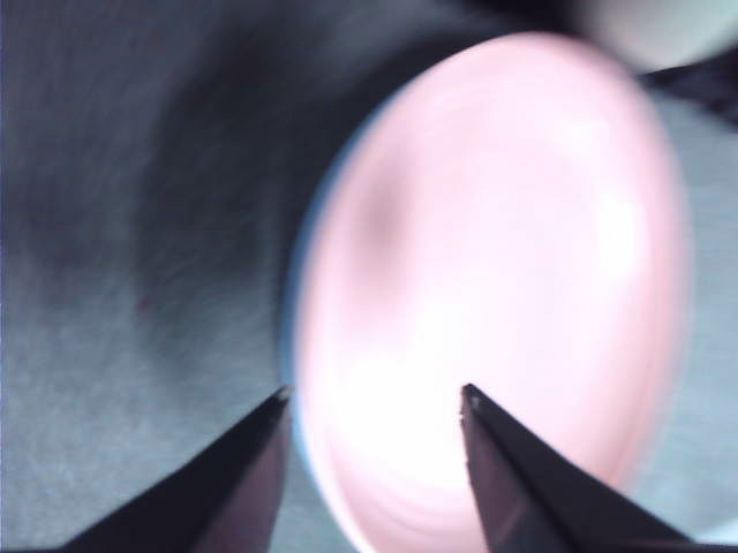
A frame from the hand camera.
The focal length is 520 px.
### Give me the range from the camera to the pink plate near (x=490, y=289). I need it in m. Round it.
0.22 m.

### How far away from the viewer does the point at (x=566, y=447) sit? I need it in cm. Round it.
25 cm.

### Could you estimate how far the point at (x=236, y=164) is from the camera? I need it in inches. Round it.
7 in.

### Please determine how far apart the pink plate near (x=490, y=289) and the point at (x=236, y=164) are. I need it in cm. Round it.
12 cm.

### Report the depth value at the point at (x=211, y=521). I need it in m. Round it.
0.08 m.

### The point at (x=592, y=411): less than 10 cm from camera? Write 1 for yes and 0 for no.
0

